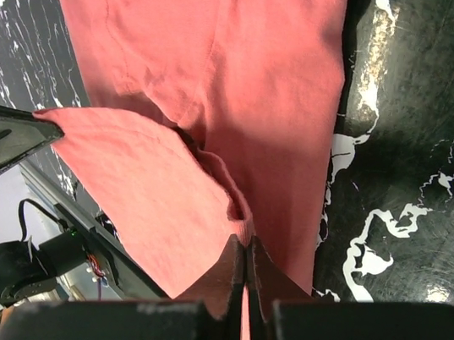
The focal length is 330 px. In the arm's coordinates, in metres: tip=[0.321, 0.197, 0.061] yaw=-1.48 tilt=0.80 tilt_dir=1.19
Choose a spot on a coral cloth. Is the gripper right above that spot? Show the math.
Coral cloth: pixel (239, 68)
Where the gripper would land: (296, 205)
Error right in the image ≈ -0.037 m
Error up in the image ≈ 0.065 m
Image right, in the arm's axes = (cos(yaw), sin(yaw)) = (cos(-1.48), sin(-1.48)) = (0.091, -0.996)
Image up, in the arm's axes = (-sin(yaw), cos(yaw)) = (0.996, 0.091)
Move = error right × image right + error up × image up = -0.037 × (0.091, -0.996) + 0.065 × (0.996, 0.091) = (0.061, 0.043) m
Target = tip + move = (0.321, 0.197) + (0.061, 0.043) = (0.382, 0.240) m
Length of the move = √(0.061² + 0.043²) = 0.075 m
Lined up (within 0.02 m)? 0.075 ≥ 0.02, so no
